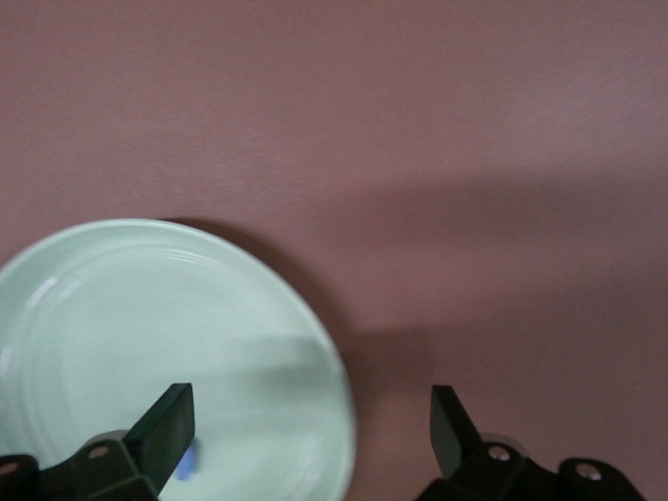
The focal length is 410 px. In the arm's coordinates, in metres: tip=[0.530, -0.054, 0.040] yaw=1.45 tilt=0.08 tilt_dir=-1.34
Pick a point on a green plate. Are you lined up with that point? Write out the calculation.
Green plate: pixel (121, 308)
Spot straight below the gripper: (321, 374)
Offset right in the image ≈ -0.105 m
Offset up in the image ≈ 0.031 m
Image right, in the arm's axes = (cos(yaw), sin(yaw)) = (cos(1.45), sin(1.45)) = (0.121, 0.993)
Image up, in the arm's axes = (-sin(yaw), cos(yaw)) = (-0.993, 0.121)
Move = offset right * image right + offset up * image up = -0.105 * (0.121, 0.993) + 0.031 * (-0.993, 0.121) = (-0.043, -0.101) m
Goal = tip + move = (0.530, -0.054) + (-0.043, -0.101) = (0.487, -0.155) m
Length of the move = sqrt((-0.043)^2 + (-0.101)^2) = 0.110 m
Lined up (within 0.02 m)? 0.110 >= 0.02, so no
